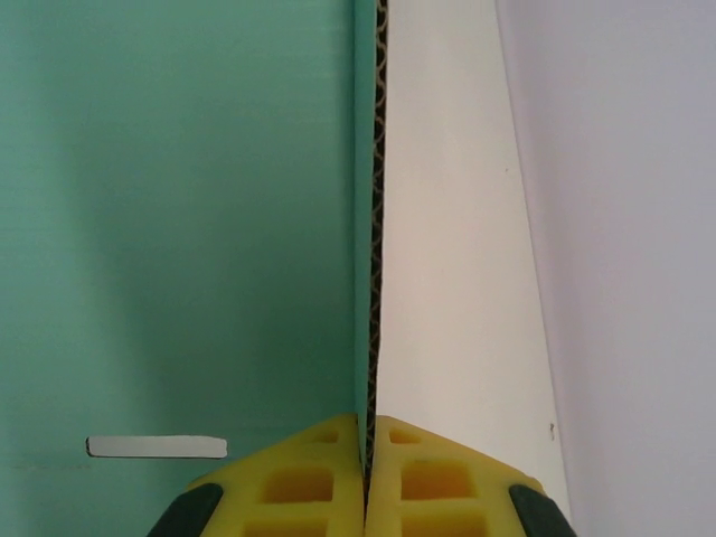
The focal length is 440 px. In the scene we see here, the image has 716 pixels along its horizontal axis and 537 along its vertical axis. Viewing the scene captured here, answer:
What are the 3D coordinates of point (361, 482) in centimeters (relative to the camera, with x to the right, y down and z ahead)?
(0.0, 3.2, 6.6)

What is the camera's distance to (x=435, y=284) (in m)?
0.293

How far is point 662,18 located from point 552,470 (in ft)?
1.371

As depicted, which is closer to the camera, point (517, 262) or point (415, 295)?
point (415, 295)

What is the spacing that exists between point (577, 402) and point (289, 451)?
504mm

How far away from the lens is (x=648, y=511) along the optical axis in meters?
0.495

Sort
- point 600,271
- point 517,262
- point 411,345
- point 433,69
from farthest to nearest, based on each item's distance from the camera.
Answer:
point 600,271, point 517,262, point 433,69, point 411,345

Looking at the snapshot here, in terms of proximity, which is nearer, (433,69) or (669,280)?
(433,69)

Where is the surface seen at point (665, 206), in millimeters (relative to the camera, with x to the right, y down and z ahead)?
(284, -57, 402)

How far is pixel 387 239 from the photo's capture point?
259 millimetres

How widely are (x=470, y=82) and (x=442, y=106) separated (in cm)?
5.8

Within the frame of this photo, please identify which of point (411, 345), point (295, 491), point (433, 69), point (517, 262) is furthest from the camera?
point (517, 262)

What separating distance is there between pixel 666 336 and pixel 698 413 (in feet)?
0.276

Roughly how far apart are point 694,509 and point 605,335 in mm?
204

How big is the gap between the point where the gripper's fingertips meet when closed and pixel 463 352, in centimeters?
23.3

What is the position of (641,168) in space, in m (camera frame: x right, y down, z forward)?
(0.264, -0.093, 0.407)

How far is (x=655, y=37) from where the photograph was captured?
0.373 metres

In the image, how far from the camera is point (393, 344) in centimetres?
25.5

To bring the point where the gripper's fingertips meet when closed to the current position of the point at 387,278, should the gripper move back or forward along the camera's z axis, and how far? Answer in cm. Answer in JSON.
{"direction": "forward", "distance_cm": 16.2}

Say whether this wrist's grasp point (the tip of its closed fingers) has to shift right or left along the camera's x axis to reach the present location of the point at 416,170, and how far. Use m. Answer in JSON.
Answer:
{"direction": "right", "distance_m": 0.036}

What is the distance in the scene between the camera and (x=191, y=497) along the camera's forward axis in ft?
0.198

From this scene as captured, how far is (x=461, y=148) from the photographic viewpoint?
333 mm

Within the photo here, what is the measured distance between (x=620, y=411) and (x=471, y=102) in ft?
1.246

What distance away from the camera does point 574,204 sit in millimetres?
455

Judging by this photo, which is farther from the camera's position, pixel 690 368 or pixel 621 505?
pixel 621 505

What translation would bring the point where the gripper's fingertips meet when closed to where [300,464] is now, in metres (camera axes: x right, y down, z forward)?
(-0.011, -0.004, -0.023)

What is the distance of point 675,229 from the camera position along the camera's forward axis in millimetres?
402
